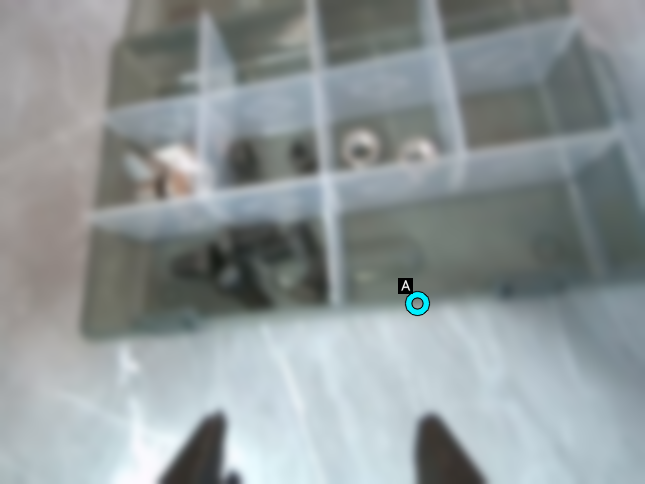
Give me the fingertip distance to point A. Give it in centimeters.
14
